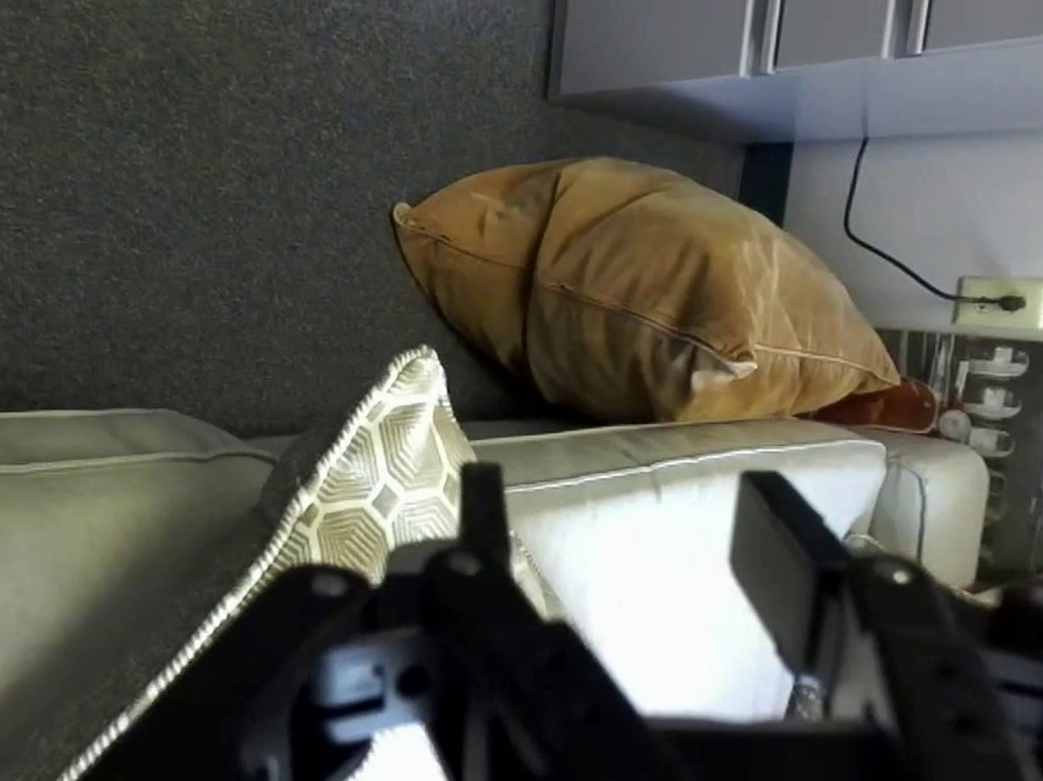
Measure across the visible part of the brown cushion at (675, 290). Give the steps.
Physical size ≈ 53.8 cm
Edges: (426, 290), (844, 290)
Apparent size = 844 - 426 = 418 px
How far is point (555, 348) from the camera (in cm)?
113.2
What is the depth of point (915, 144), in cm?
140.0
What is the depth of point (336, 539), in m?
0.40
